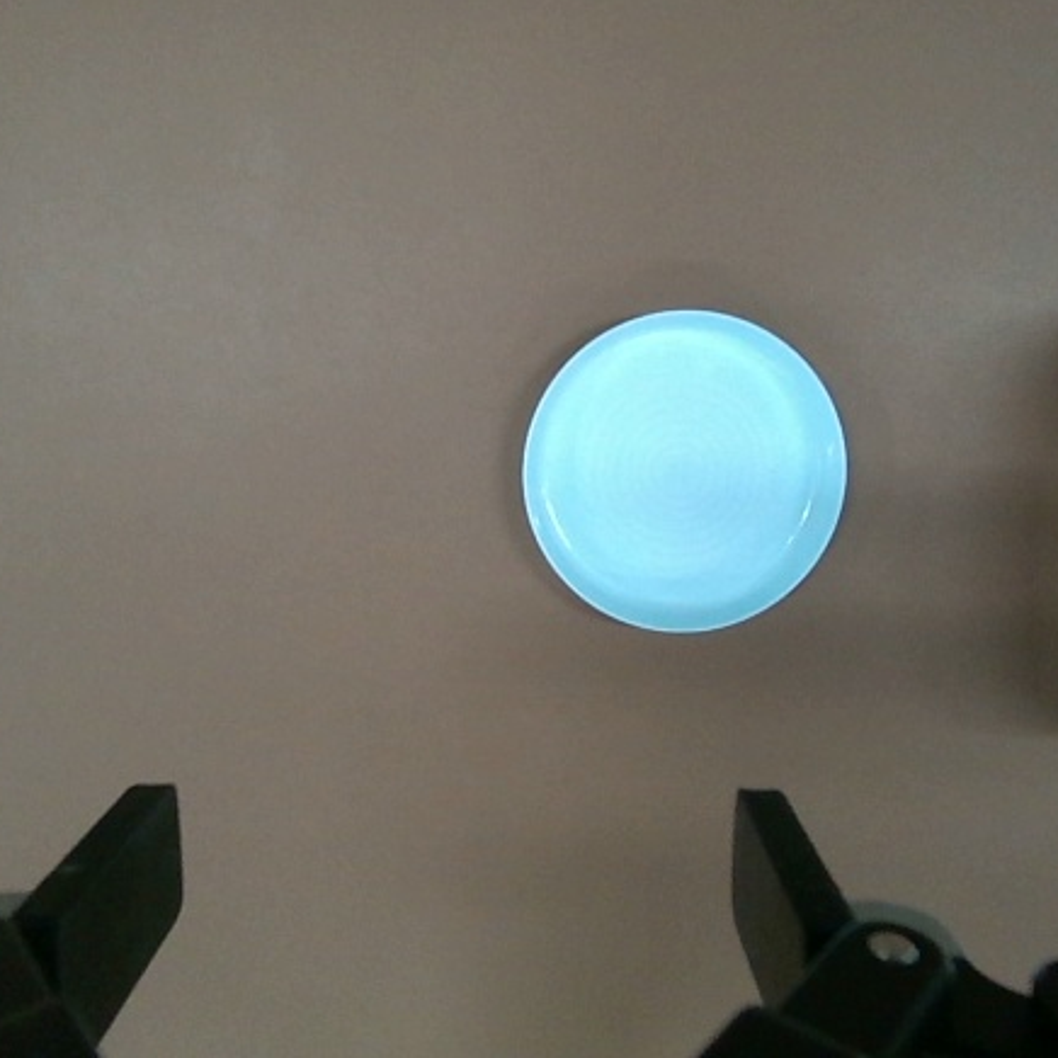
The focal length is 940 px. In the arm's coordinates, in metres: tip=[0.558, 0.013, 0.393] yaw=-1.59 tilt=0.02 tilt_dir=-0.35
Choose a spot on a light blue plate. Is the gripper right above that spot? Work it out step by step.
Light blue plate: pixel (687, 450)
Spot straight below the gripper: (494, 544)
Offset right in the picture: about 0.114 m
Offset up in the picture: about 0.054 m
Picture right, in the arm's axes = (cos(yaw), sin(yaw)) = (cos(-1.59), sin(-1.59)) = (-0.019, -1.000)
Picture up, in the arm's axes = (-sin(yaw), cos(yaw)) = (1.000, -0.019)
Move = offset right * picture right + offset up * picture up = 0.114 * (-0.019, -1.000) + 0.054 * (1.000, -0.019) = (0.052, -0.115) m
New position = tip + move = (0.558, 0.013) + (0.052, -0.115) = (0.610, -0.102) m
Distance to move = sqrt(0.052^2 + (-0.115)^2) = 0.126 m
Lined up (within 0.02 m)? 0.126 >= 0.02, so no
